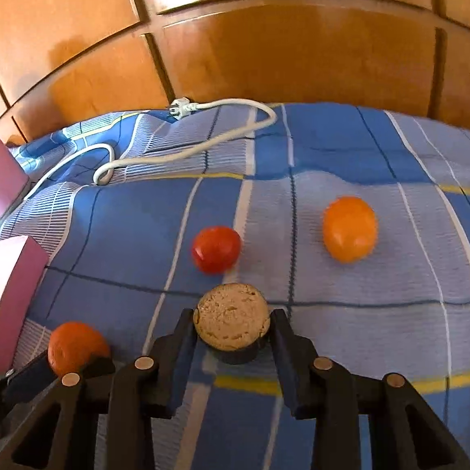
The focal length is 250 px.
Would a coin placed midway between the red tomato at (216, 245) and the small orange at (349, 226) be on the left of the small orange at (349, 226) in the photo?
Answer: Yes
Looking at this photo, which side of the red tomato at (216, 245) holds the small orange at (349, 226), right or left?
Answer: Right
